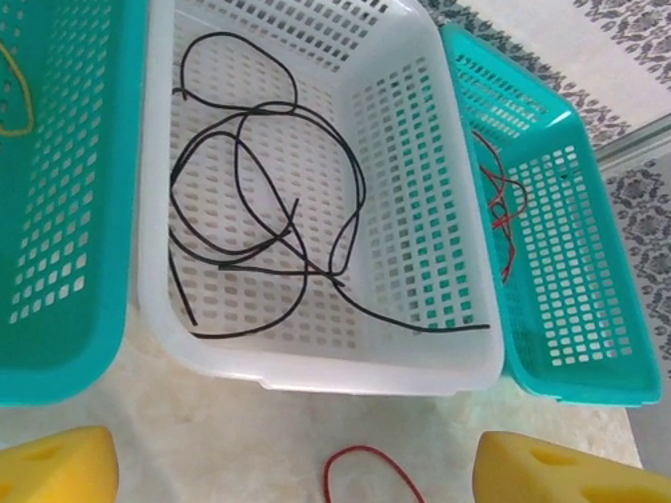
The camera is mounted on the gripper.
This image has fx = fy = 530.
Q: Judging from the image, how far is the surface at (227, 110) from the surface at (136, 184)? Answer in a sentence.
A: Between the surface at (227, 110) and the surface at (136, 184), the distance is 0.202 m.
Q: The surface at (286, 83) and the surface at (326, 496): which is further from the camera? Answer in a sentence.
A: As for the surface at (286, 83) and the surface at (326, 496), the farther away is the surface at (286, 83).
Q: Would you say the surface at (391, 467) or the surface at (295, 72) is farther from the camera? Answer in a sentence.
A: Between the surface at (295, 72) and the surface at (391, 467), the one that lies farther from the camera is the surface at (295, 72).
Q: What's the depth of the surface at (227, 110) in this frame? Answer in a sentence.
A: From where the picture was taken, the surface at (227, 110) is about 0.421 m away.
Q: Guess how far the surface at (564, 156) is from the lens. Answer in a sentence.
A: The range from the camera to the surface at (564, 156) is 0.649 m.
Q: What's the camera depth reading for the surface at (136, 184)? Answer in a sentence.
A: The depth of the surface at (136, 184) is 0.237 m.
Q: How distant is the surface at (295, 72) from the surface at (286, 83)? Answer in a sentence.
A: The surface at (286, 83) and the surface at (295, 72) sit about 0.021 m from each other.
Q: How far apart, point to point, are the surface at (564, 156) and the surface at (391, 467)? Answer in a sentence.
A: The 3D distance between the surface at (564, 156) and the surface at (391, 467) comes to 0.434 m.
